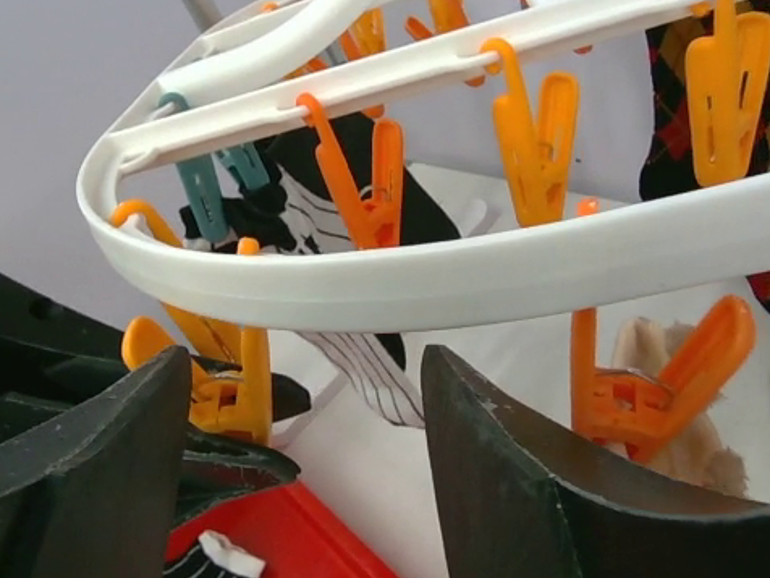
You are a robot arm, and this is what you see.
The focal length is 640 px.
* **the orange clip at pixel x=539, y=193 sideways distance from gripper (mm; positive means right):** 69
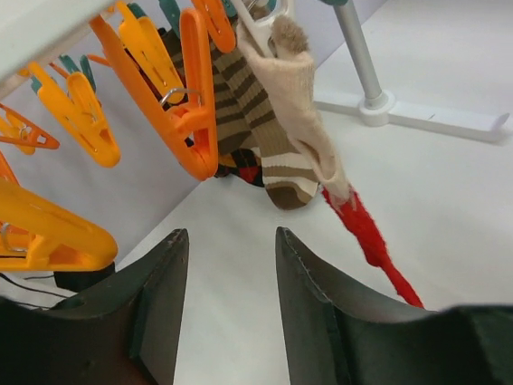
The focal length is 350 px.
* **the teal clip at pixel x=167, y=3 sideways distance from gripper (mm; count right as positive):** -61
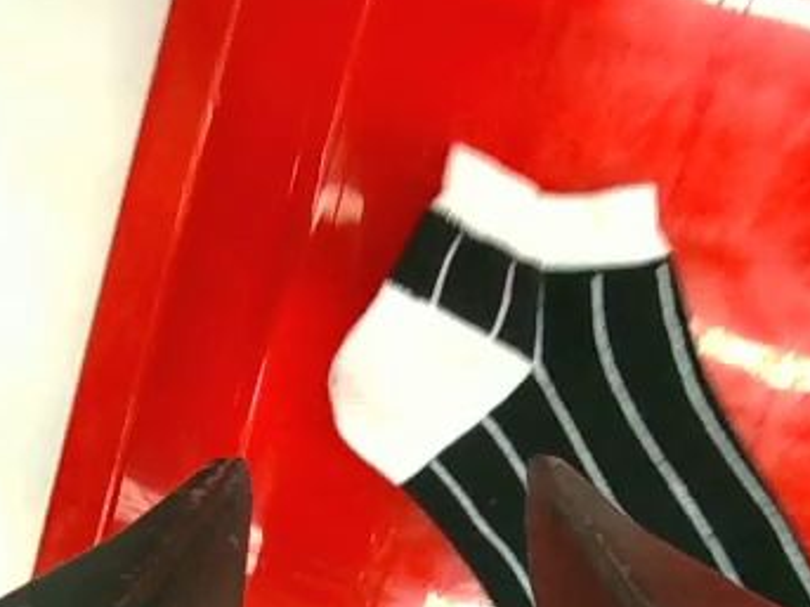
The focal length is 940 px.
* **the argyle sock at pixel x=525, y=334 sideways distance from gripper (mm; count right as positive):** 40
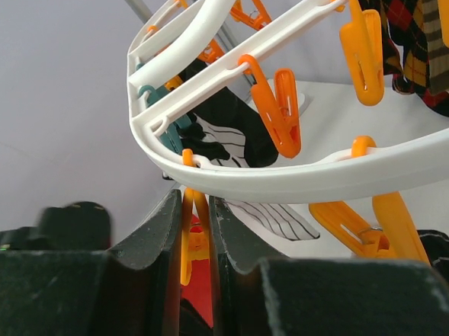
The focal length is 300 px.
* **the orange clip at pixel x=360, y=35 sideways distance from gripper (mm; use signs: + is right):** 87
